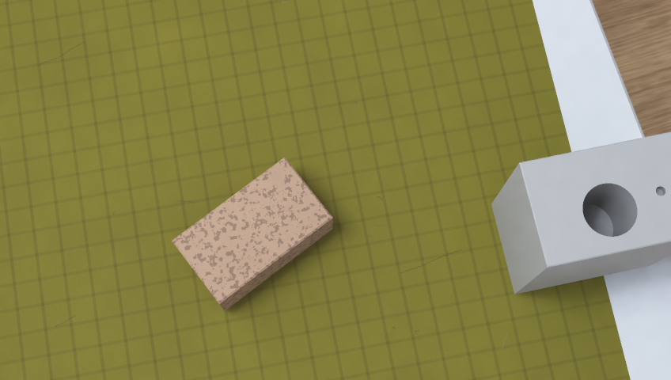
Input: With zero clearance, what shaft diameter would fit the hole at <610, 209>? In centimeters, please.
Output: 2.3 cm
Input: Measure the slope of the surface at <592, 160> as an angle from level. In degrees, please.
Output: 0 deg
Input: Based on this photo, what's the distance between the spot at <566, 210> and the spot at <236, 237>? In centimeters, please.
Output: 14.8 cm
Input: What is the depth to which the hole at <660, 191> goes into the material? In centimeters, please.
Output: 0.4 cm
